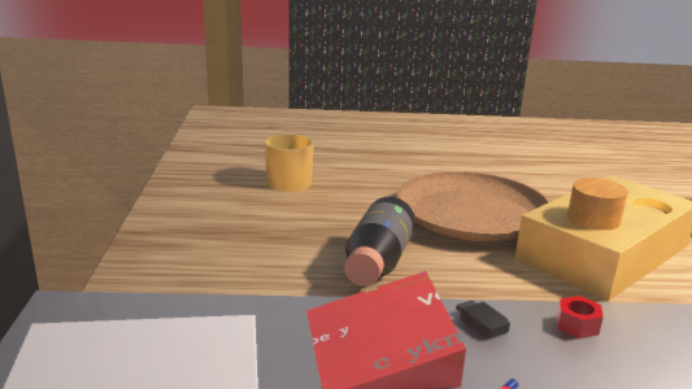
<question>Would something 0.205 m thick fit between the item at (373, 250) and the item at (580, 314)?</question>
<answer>no</answer>
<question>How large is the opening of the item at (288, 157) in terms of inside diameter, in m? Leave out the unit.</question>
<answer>0.049</answer>
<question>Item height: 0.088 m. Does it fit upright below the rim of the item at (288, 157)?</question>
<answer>no</answer>
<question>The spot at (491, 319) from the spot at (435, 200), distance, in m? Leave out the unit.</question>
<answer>0.247</answer>
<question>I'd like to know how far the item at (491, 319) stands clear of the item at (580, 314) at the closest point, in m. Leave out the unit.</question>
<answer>0.040</answer>
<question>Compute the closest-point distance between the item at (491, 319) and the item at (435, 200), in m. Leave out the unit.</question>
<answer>0.105</answer>
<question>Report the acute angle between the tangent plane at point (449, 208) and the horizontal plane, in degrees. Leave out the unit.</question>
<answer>0</answer>
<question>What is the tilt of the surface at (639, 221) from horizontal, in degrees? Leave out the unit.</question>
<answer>0</answer>
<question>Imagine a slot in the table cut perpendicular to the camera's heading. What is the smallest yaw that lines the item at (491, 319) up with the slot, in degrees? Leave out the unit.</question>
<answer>59</answer>
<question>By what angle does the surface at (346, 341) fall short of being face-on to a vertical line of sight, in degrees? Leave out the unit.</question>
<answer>18</answer>
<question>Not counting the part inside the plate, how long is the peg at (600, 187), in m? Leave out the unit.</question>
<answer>0.031</answer>
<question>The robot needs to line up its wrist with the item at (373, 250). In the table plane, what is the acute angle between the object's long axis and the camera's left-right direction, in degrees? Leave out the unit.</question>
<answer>74</answer>
